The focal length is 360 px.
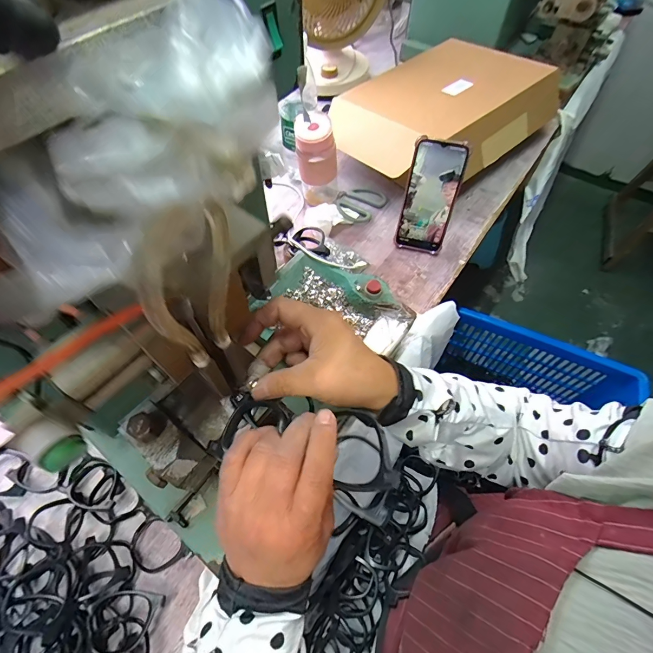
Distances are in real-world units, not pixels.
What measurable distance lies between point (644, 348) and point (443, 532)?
4.916 ft

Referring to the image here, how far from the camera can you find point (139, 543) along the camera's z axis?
39.5 centimetres

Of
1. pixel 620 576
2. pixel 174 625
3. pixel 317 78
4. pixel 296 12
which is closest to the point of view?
pixel 620 576

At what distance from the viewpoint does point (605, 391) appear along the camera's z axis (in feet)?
3.235

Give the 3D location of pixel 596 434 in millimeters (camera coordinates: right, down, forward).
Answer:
(204, 81, 274)

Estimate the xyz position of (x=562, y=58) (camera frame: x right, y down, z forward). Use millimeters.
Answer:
(544, -619, 837)

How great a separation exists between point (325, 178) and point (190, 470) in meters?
0.512

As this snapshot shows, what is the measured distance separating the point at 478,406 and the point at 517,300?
1.380 meters

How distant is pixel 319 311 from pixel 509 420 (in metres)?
0.201

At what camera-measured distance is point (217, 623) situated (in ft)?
0.743

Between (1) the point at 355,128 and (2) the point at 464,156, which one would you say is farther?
(1) the point at 355,128

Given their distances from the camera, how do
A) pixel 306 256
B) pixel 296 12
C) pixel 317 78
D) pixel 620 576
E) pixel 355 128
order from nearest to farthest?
1. pixel 620 576
2. pixel 296 12
3. pixel 306 256
4. pixel 355 128
5. pixel 317 78

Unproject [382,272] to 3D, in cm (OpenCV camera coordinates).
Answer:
(9.3, -9.0, 60.1)

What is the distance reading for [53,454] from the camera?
6.53 inches

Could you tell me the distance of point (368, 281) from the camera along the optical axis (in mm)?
486

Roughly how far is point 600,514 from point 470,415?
106 millimetres

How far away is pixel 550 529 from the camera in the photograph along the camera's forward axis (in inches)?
9.48

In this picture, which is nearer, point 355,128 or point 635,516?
point 635,516

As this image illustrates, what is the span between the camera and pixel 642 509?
21.0cm

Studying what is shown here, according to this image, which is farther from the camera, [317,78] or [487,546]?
[317,78]

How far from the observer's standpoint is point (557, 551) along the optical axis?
22.4 centimetres

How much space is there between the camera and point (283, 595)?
231 mm

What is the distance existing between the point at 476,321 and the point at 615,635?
33.39 inches
